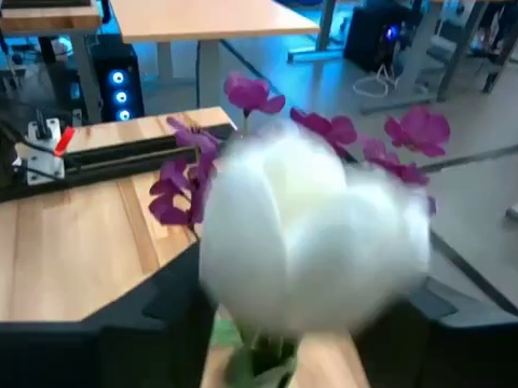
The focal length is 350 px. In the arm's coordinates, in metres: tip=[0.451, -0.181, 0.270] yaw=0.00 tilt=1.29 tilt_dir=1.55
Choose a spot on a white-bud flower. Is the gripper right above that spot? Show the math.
White-bud flower: at (308, 243)
Going straight down, the gripper lands: below the image
Offset right in the image ≈ -0.002 m
Offset up in the image ≈ -0.029 m (measured parallel to the ground, though from here the point appears above the landing spot)
Image right, in the arm's axes = (cos(yaw), sin(yaw)) = (cos(0.00), sin(0.00)) = (1.000, 0.000)
Image up, in the arm's axes = (-sin(yaw), cos(yaw)) = (0.000, 1.000)
Move = offset right * image right + offset up * image up = -0.002 * (1.000, 0.000) + (-0.029) * (0.000, 1.000) = (-0.002, -0.029) m
Target = tip + move = (0.451, -0.181) + (-0.002, -0.029) = (0.449, -0.210) m
Distance to move = sqrt((-0.002)^2 + (-0.029)^2) = 0.029 m
Lined up (within 0.02 m)? 0.029 >= 0.02, so no
